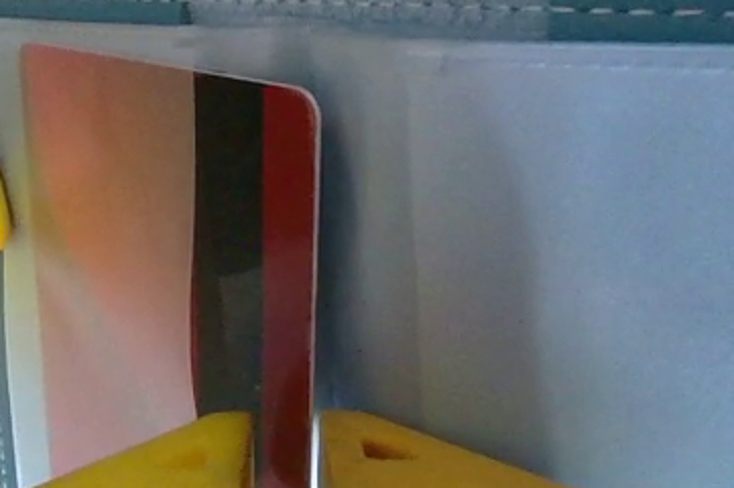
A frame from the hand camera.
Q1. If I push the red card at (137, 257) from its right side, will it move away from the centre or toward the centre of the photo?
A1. away from the centre

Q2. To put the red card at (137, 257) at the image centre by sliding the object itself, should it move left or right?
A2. right

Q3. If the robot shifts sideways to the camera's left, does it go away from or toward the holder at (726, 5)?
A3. away from

